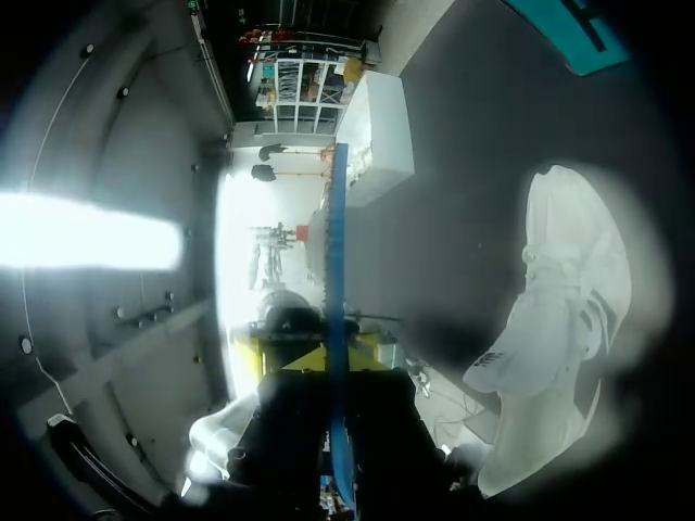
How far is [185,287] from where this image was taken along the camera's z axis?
12.132ft

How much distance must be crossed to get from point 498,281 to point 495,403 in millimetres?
172

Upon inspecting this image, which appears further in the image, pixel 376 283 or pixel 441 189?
pixel 376 283

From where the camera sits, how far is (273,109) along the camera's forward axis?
12.628ft

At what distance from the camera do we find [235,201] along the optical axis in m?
4.437

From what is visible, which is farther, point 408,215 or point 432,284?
point 408,215

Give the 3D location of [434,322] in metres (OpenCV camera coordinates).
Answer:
(0.176, 0.112, 0.394)

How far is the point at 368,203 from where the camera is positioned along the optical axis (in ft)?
2.448

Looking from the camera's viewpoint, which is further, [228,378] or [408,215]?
[228,378]

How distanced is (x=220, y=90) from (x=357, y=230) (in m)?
4.646

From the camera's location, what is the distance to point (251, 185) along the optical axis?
4.505 meters

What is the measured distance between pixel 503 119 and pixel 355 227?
0.733m

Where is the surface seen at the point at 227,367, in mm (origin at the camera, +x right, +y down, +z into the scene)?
(-2483, 2284, 4228)

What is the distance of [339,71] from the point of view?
2.509 metres

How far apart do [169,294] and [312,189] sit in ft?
11.556

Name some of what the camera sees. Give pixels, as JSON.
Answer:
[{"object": "insole", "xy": [578, 261]}]

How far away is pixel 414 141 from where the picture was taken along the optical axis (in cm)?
43.2

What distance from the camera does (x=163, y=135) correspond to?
7.727 ft
